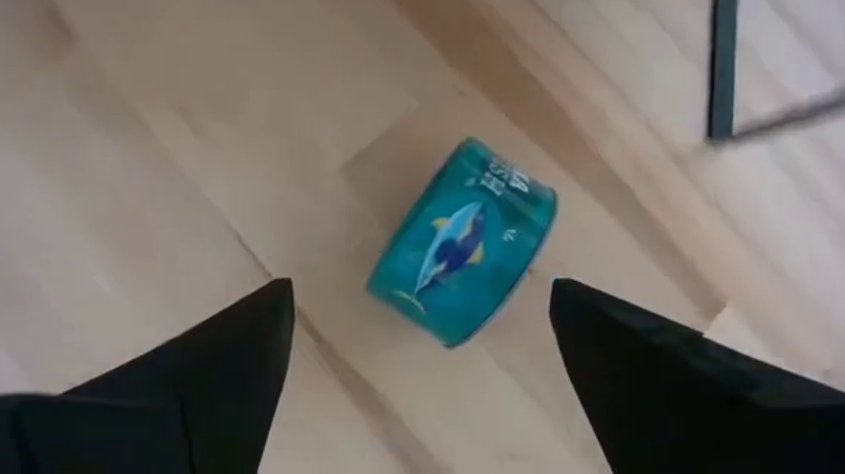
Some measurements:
Distance from the jaw tips to the short teal can near (464, 243) along the approach axis? In cm, please. Just the number.
=> 2.5
gripper has to go right for the short teal can near (464, 243)? (Y/N)
=> Y
Gripper-frame vertical error to the short teal can near (464, 243)? In cm, please. Just the number. Count down as positive.
=> -0.2
